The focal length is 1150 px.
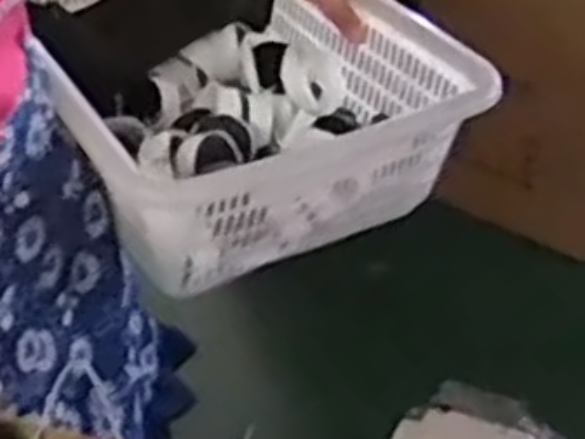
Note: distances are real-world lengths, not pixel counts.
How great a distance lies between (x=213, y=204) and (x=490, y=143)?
1.47m

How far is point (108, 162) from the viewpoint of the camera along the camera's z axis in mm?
754

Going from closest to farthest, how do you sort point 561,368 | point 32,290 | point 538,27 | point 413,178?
point 32,290 < point 413,178 < point 538,27 < point 561,368

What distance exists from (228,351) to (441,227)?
512mm

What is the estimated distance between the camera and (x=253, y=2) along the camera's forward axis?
1.07m

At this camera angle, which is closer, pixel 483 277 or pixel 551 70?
pixel 551 70

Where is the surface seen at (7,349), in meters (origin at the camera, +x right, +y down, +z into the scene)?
(-0.178, 0.080, 0.745)

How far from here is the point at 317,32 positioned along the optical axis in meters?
1.01

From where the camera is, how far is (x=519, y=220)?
2226mm

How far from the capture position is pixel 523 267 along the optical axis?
222.8 centimetres

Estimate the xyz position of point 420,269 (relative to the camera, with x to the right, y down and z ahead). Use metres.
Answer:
(0.257, 0.099, 2.319)

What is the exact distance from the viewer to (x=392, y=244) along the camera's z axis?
2314mm

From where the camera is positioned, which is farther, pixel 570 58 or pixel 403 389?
pixel 403 389

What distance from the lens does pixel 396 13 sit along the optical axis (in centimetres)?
92.0

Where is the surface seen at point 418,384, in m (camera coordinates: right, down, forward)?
(0.261, 0.337, 2.401)

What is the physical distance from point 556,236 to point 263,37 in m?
1.32

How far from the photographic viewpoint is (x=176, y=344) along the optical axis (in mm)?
1063

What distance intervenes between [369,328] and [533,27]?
74.0 cm

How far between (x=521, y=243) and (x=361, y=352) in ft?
1.39

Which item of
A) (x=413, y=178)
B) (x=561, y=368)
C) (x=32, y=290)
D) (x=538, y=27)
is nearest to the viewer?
(x=32, y=290)

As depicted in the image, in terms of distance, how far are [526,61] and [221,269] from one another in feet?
4.44

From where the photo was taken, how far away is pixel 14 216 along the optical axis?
0.72m

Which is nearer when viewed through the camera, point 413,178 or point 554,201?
point 413,178
